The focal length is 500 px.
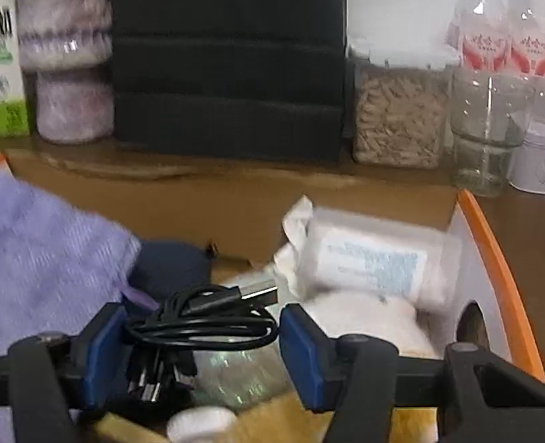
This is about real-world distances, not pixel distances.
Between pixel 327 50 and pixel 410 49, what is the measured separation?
9.4 centimetres

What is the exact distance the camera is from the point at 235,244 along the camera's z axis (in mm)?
338

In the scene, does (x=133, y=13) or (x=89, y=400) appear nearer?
(x=89, y=400)

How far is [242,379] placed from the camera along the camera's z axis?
0.626ft

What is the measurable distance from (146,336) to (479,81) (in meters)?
0.464

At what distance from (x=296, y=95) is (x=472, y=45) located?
0.207 metres

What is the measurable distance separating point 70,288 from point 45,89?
0.436m

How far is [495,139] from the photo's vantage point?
1.545 ft

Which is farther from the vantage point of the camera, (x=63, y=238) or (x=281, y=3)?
(x=281, y=3)

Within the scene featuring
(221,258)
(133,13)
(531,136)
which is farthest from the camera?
(133,13)

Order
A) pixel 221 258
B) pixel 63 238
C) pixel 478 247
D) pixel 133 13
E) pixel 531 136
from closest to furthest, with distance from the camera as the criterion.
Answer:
pixel 63 238 → pixel 478 247 → pixel 221 258 → pixel 531 136 → pixel 133 13

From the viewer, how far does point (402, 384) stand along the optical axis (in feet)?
0.299

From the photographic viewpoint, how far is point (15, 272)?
209 mm

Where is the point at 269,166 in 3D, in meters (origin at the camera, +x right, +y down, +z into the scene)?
(-0.003, -0.057, 0.525)

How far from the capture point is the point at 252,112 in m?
0.519

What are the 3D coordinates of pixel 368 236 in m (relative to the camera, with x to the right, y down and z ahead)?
(0.050, 0.008, 0.259)

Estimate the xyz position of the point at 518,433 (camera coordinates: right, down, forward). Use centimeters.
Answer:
(3.6, 3.0, 6.1)

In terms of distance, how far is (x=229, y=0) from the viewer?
0.476 meters

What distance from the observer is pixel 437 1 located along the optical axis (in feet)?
1.765

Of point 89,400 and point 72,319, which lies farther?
point 72,319

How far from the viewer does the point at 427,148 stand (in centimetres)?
51.3

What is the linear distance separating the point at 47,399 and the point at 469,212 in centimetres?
25.9

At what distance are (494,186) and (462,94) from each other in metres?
0.098
